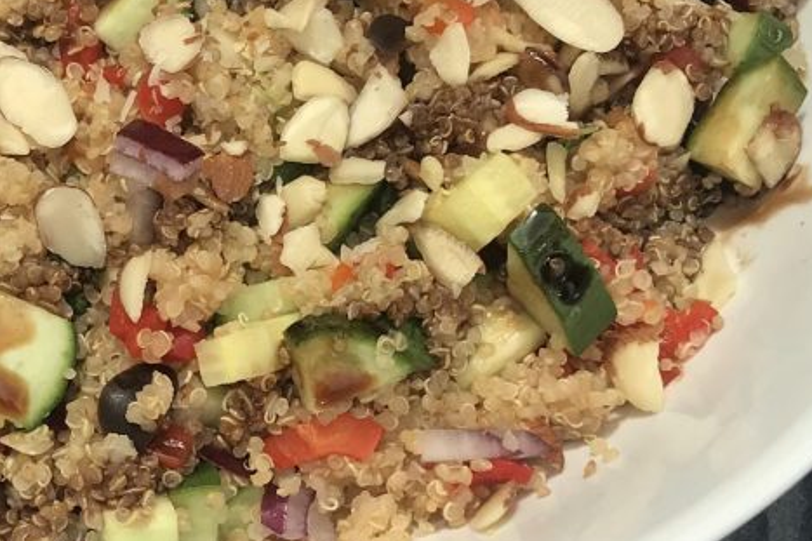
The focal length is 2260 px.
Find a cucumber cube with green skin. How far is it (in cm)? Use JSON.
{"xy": [355, 359], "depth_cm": 35.3}
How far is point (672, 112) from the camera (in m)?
0.371
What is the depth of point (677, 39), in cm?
37.6
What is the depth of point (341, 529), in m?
0.358
